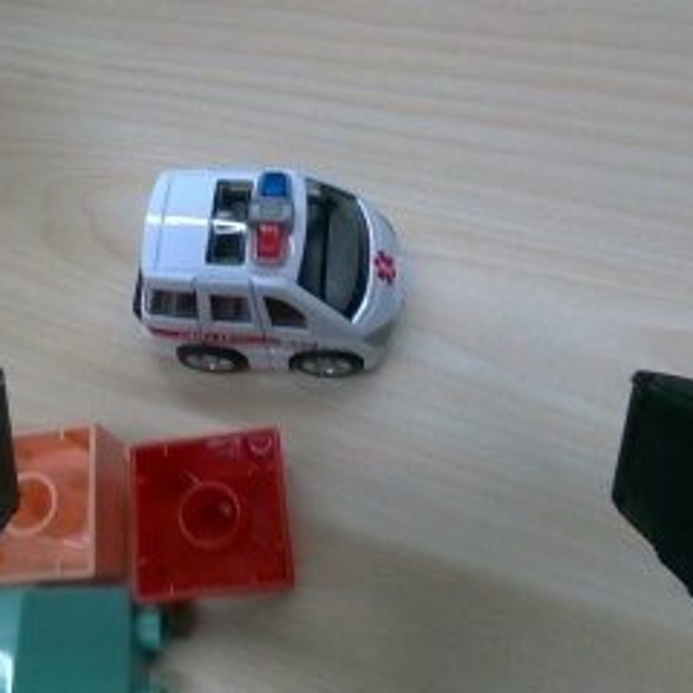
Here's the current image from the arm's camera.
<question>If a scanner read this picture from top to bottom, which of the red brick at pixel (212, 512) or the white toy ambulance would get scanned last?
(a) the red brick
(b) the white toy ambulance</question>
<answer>a</answer>
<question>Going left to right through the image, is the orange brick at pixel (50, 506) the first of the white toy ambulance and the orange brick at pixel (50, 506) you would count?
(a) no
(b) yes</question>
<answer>b</answer>
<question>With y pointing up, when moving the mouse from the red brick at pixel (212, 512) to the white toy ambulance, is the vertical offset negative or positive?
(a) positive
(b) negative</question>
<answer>a</answer>
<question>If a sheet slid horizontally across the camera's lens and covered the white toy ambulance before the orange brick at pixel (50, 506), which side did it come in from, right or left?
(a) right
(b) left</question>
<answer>a</answer>
